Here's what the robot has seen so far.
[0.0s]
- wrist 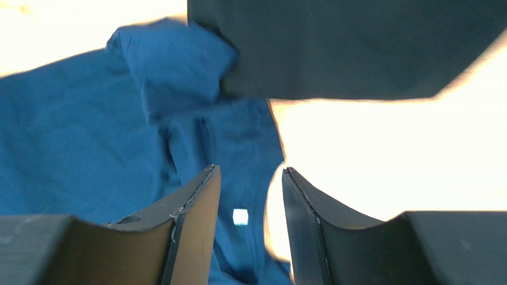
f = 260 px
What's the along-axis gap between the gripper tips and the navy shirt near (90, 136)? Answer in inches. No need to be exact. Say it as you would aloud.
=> six inches
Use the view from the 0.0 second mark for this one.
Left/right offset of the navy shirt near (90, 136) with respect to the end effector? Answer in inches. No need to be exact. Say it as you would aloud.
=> left: nine inches
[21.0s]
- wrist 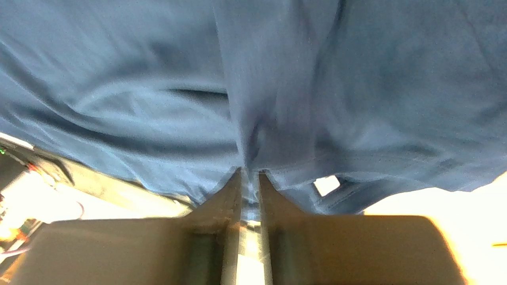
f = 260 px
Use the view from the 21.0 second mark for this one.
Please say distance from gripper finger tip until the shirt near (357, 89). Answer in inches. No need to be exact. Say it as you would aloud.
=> three inches
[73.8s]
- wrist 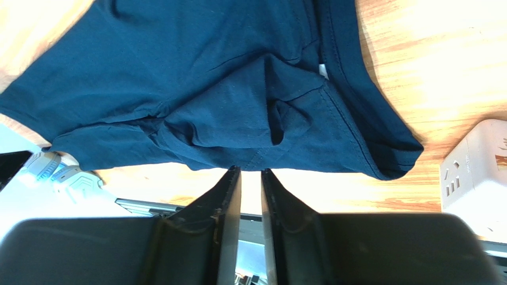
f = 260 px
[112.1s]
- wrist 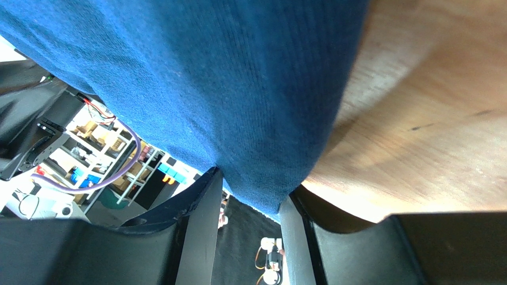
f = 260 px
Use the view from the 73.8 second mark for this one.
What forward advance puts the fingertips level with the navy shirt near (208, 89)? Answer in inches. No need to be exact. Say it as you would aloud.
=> four inches
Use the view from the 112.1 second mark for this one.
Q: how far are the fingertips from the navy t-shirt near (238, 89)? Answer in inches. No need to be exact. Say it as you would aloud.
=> three inches
